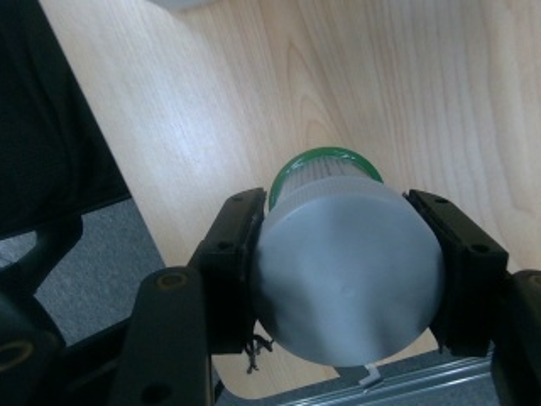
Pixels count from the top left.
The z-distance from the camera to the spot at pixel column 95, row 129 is 266 millimeters.
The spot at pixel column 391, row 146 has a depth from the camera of 228 millimeters.
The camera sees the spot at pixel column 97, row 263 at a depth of 896 millimeters.
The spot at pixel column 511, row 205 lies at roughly 238 millimeters from the camera.
